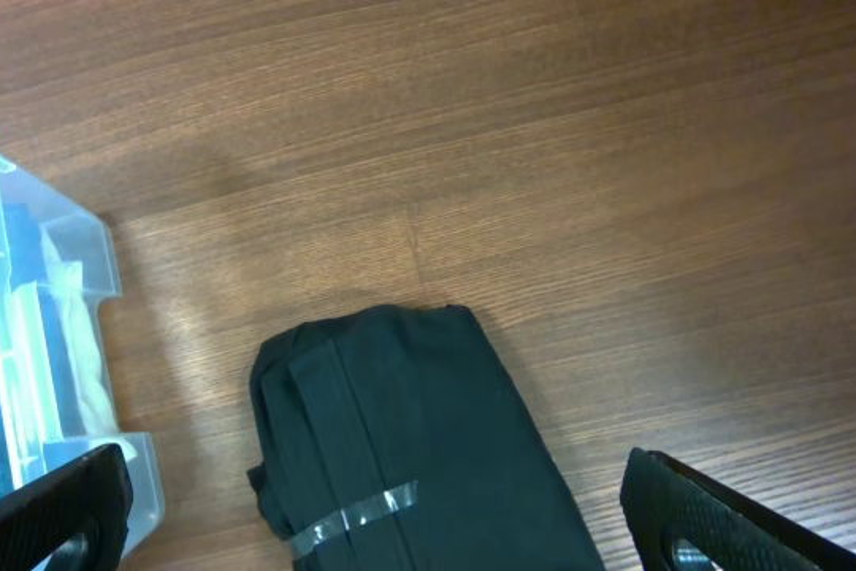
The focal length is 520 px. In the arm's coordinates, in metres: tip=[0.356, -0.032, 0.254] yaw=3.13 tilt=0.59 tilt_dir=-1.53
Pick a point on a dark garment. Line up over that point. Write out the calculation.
Dark garment: at (387, 405)
Spot straight below the gripper: (402, 398)
Error right in the image ≈ -0.009 m
Error up in the image ≈ -0.004 m
Image right, in the arm's axes = (cos(yaw), sin(yaw)) = (cos(3.13), sin(3.13)) = (-1.000, 0.012)
Image up, in the arm's axes = (-sin(yaw), cos(yaw)) = (-0.012, -1.000)
Move = error right * image right + error up * image up = -0.009 * (-1.000, 0.012) + (-0.004) * (-0.012, -1.000) = (0.009, 0.004) m
New position = tip + move = (0.356, -0.032) + (0.009, 0.004) = (0.365, -0.028) m
Distance to move = sqrt(0.009^2 + 0.004^2) = 0.010 m
Lined up already (within 0.02 m)? 0.010 < 0.02, so yes
